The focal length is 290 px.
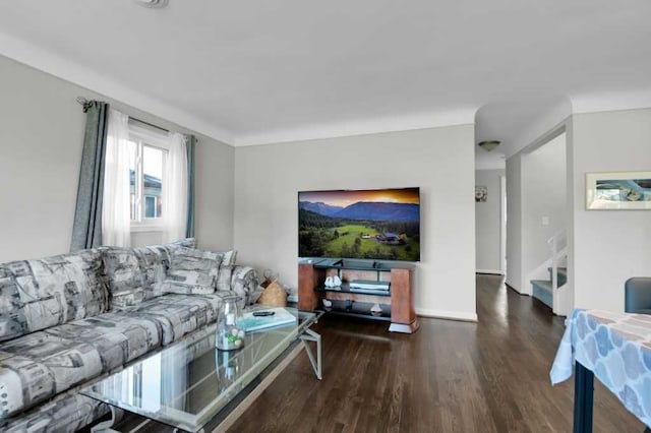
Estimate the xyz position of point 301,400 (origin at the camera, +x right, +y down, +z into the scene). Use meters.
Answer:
(-0.15, 1.19, 1.89)

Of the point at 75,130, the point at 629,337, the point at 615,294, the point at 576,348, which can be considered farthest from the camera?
the point at 615,294

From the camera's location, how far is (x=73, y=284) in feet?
6.88

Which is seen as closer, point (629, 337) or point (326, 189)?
point (629, 337)

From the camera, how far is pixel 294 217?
4203mm

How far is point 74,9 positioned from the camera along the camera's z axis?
1.81 meters

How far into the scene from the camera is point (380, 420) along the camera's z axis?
1.71 meters

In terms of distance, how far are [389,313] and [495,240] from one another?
14.5 feet

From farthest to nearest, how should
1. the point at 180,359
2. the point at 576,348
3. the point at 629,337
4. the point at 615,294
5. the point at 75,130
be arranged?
the point at 615,294, the point at 75,130, the point at 180,359, the point at 576,348, the point at 629,337

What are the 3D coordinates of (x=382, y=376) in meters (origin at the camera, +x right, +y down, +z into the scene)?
(0.43, 1.19, 2.19)

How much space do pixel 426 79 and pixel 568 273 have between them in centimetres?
267

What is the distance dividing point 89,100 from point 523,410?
4.02m

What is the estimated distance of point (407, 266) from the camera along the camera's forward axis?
346 cm

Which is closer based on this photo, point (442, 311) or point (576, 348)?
point (576, 348)

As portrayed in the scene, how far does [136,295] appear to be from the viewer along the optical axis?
2512 mm

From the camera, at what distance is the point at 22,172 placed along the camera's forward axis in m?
2.18

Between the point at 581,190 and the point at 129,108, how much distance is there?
15.4 ft

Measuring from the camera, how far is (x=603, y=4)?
173cm

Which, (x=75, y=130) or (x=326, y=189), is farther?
(x=326, y=189)

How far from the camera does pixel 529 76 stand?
261 cm

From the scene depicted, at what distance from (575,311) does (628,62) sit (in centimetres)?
236

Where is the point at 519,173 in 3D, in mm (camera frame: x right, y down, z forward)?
(3074, -686, 4660)

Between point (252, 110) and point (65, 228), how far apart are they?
6.99ft
